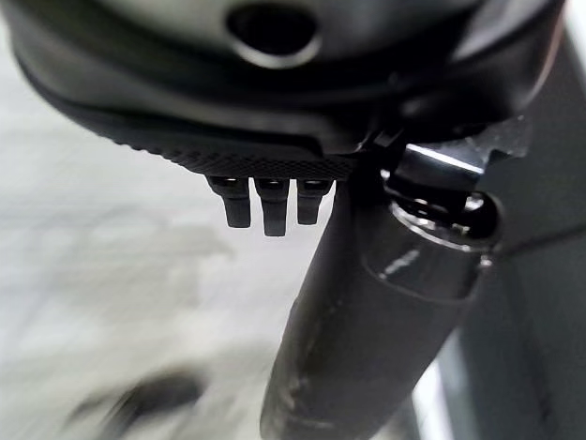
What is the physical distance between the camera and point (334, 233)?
0.066m

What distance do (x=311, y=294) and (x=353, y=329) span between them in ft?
0.044

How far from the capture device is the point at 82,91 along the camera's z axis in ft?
0.176

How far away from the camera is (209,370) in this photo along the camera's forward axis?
540 millimetres

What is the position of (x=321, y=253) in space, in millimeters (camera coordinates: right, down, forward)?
(7, 9, 72)

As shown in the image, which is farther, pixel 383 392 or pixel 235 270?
pixel 235 270

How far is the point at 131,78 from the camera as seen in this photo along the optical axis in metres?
0.050

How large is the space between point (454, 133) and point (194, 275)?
0.591 meters

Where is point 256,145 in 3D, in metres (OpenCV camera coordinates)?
(-0.008, -0.016, 0.063)

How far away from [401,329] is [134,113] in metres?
0.070

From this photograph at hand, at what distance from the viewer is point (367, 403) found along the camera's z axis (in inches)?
2.67

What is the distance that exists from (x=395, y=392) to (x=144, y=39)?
0.275ft

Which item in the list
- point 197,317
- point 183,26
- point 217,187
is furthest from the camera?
point 197,317

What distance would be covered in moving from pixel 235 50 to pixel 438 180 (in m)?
0.043

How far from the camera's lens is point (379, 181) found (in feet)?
0.191

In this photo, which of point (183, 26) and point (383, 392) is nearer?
point (183, 26)

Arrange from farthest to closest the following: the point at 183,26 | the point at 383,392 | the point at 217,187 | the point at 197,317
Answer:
the point at 197,317, the point at 217,187, the point at 383,392, the point at 183,26

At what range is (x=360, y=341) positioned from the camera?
2.50 inches

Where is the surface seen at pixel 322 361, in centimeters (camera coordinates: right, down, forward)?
(0.7, 3.5, 6.9)

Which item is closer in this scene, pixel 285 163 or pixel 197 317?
pixel 285 163

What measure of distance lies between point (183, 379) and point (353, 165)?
59.0 centimetres

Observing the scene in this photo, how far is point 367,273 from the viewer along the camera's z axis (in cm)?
5.9

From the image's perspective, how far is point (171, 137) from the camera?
6.3cm
